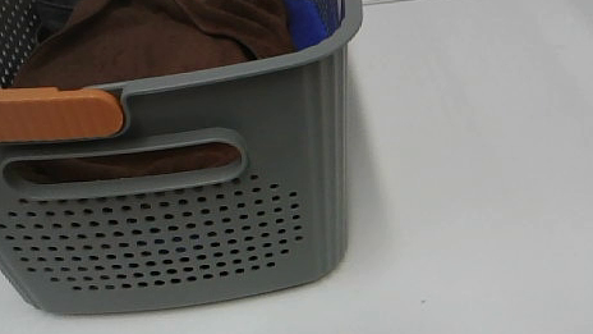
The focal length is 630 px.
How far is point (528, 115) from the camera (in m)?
0.570
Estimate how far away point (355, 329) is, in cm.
42.3
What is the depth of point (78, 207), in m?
0.343
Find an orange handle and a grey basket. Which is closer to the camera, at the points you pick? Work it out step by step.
Orange handle: at (35, 114), depth ≈ 28.4 cm
Grey basket: at (166, 232), depth ≈ 36.8 cm
Comparison: 28.4 < 36.8
Answer: orange handle
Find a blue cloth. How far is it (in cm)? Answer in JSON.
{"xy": [307, 15], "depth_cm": 55.3}
